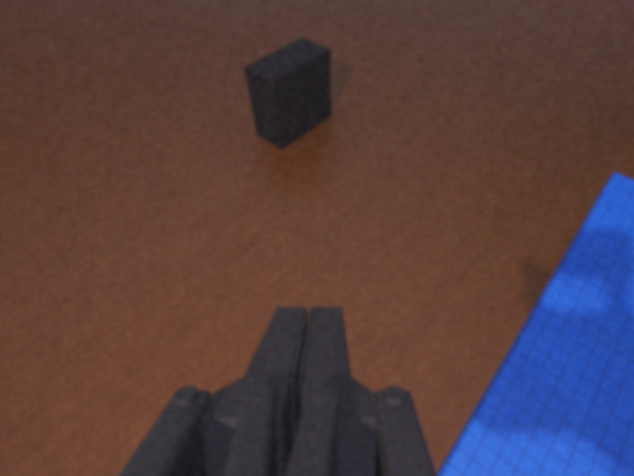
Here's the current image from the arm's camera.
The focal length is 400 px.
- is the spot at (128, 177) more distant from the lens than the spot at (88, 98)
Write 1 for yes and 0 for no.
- 0
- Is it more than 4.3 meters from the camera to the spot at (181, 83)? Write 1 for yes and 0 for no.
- 0
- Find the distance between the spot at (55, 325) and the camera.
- Looks like 1.42 meters.
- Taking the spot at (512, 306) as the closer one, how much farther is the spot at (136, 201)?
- It's 0.39 meters farther away.
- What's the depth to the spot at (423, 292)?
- The spot at (423, 292) sits about 1.42 meters away.
